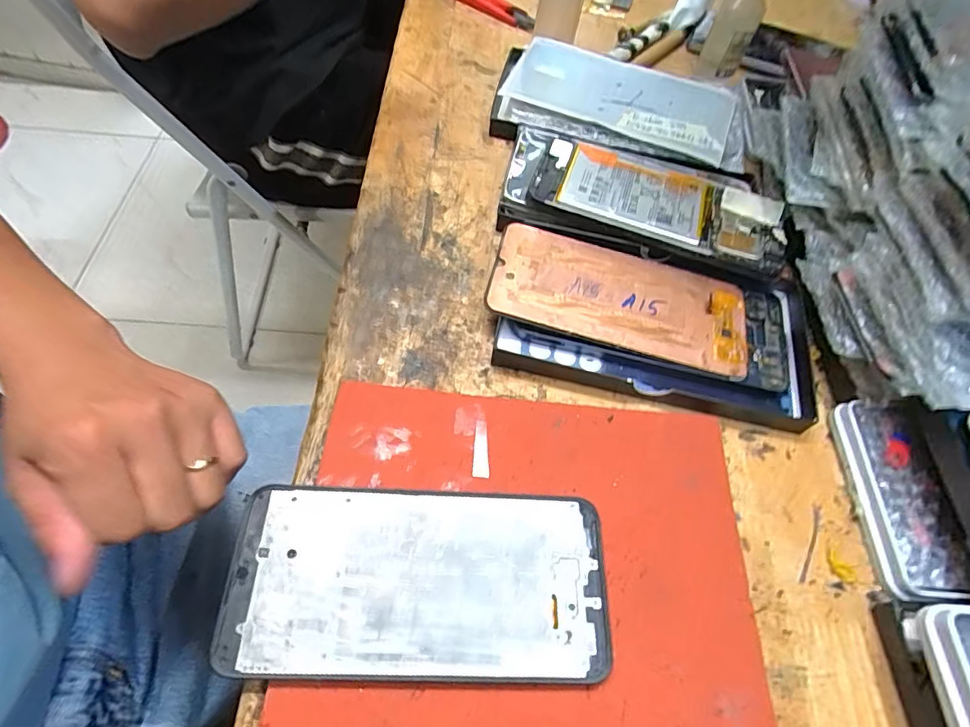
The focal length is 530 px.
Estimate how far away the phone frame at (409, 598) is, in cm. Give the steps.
Edge pixels: (225, 585), (606, 593)
Actual size ≈ 16.4 cm
Size in pixels = √((606 - 225)² + (593 - 585)²) = 381 px
Depth = focal length × actual size / size in pixels = 530 × 16.4 / 381 = 22.8 cm
